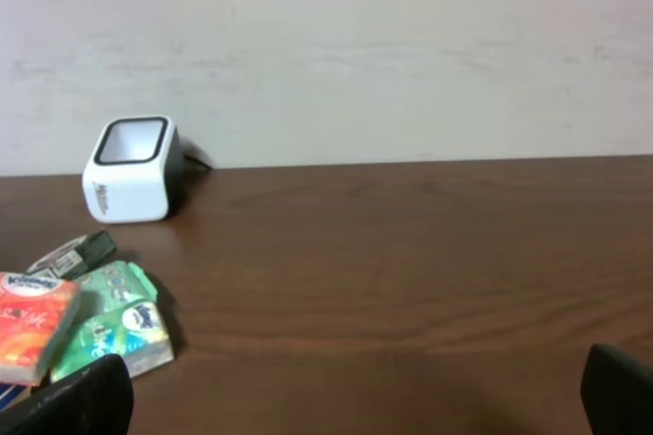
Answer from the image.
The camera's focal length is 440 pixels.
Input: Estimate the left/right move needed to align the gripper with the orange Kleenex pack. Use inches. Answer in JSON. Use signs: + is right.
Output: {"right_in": -8.2}
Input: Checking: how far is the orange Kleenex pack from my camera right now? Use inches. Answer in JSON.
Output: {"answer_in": 10.4}
